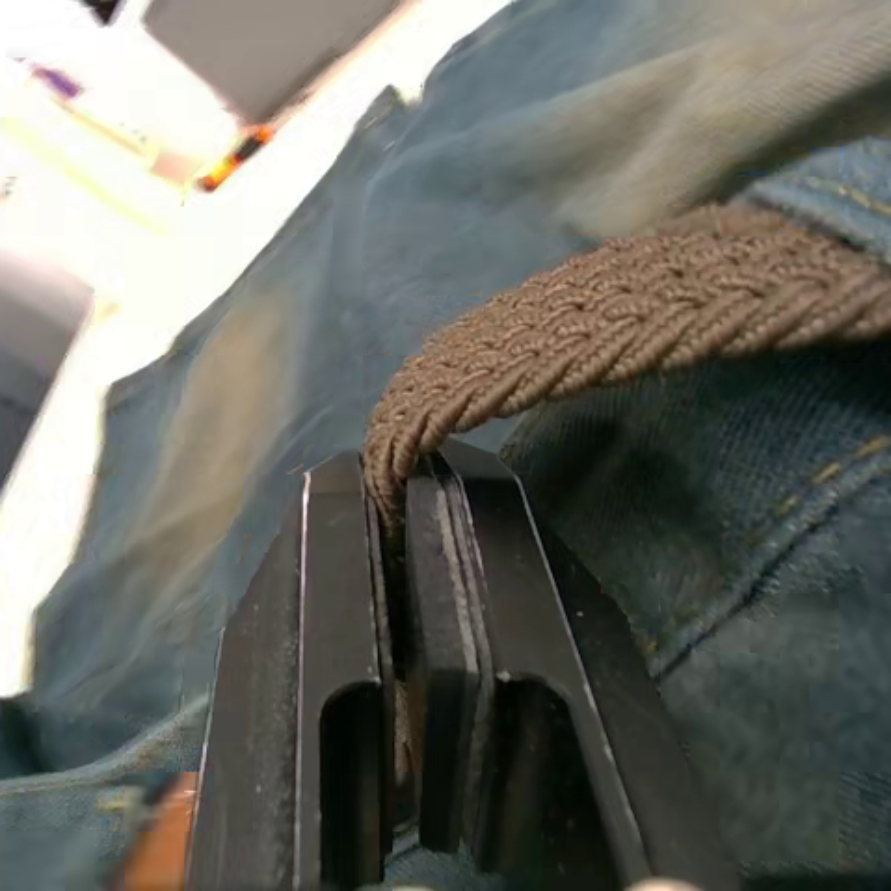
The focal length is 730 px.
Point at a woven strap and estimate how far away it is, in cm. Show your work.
Position in the image: (642, 305)
Edge pixels: (370, 429), (867, 253)
Span in the image = √((867 − 370)² + (429 − 253)²) = 527 px
Actual span ≈ 4.7 cm
Distance = focal length × actual span / span in the image = 730 × 4.7 / 527 = 6.5 cm
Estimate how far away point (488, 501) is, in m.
0.072
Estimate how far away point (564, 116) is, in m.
0.210
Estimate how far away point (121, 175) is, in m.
0.723
